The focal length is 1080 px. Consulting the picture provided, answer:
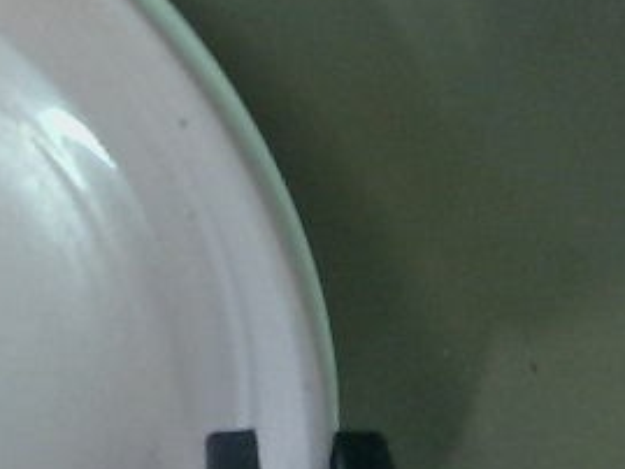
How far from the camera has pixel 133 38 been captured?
0.15m

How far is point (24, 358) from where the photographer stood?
19.8 centimetres

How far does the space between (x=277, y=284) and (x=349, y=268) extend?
0.03m

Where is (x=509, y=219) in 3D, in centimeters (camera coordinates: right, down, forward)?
(3.2, -0.3, 17.8)

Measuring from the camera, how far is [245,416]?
0.18 metres

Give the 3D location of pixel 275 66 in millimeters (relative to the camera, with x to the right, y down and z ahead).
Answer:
(-6, -27, 175)

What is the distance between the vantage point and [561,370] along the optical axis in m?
0.19

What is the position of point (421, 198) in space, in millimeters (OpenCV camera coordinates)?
(18, -6, 180)

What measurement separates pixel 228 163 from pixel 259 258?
16 mm

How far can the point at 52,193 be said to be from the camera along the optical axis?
0.599 feet

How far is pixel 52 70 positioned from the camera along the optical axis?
170 mm

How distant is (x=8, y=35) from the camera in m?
0.17

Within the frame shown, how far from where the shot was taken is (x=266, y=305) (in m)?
0.17

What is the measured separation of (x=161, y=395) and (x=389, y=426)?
4.1 cm

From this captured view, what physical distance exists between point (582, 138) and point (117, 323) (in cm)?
8.4

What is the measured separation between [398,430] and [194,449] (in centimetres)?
3.7

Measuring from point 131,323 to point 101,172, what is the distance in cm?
2.8

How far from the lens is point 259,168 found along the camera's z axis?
15.6 cm
